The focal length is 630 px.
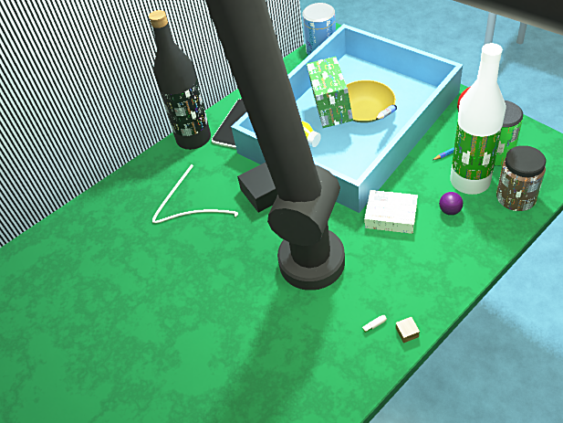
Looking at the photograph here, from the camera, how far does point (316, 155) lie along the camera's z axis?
128.3cm

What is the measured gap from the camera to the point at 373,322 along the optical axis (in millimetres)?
1019

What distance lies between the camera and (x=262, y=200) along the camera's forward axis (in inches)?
46.81

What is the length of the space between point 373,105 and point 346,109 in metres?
0.130

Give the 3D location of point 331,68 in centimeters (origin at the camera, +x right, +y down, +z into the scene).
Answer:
(10.1, -28.8, 127.3)

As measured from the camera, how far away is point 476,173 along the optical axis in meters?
1.132

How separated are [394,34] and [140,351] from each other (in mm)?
2056

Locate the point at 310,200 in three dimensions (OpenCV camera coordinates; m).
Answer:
(0.044, -0.017, 0.948)

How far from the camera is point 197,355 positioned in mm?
1031

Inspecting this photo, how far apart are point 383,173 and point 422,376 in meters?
0.756

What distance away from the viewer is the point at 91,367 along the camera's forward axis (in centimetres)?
104.0

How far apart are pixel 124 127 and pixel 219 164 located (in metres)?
0.304

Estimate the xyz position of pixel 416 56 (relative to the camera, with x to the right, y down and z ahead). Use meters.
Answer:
(0.292, -0.336, 1.354)

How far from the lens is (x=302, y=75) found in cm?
137.2

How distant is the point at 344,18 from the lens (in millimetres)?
2813

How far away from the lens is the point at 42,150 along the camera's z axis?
1.347 meters

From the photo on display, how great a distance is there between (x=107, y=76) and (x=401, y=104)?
0.632 m
